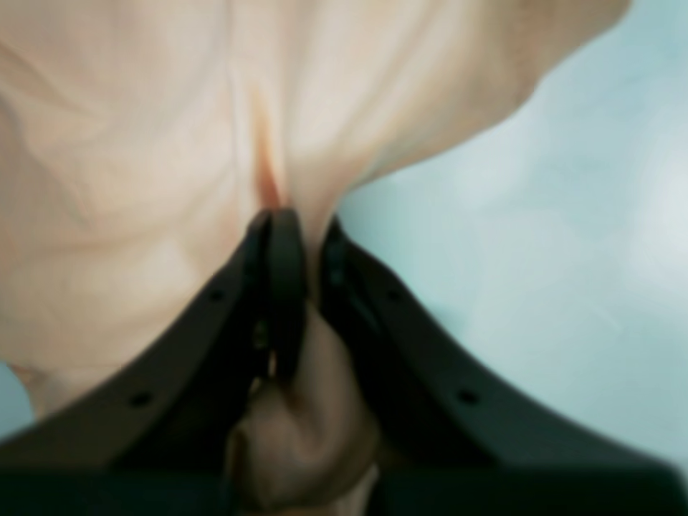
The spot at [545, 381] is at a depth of 4.3 inches.
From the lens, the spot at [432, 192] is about 4.6 inches away.
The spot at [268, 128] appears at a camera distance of 4.6 inches.
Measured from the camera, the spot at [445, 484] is 1.5 inches away.
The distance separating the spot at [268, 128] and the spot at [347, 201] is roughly 1.3 inches.
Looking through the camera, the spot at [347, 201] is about 4.5 inches away.
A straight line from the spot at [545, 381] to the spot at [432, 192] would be 2.3 inches long.
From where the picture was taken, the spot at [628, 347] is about 4.1 inches away.
